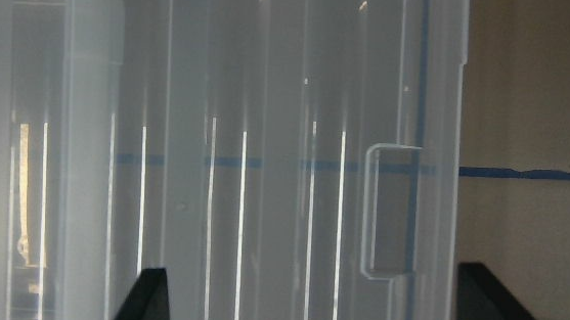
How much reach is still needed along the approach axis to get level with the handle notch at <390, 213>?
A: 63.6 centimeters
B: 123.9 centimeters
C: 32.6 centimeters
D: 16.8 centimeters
C
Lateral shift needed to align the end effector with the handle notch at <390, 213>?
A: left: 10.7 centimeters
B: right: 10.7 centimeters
B
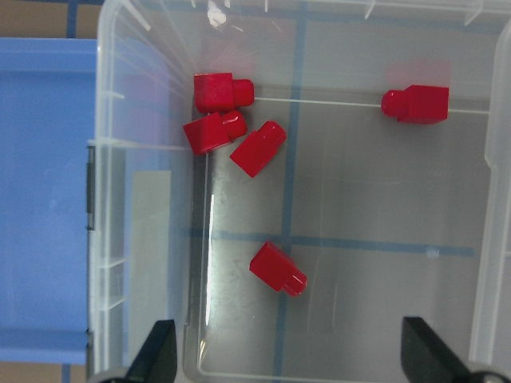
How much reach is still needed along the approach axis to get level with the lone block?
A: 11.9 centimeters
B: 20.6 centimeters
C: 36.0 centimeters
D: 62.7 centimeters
B
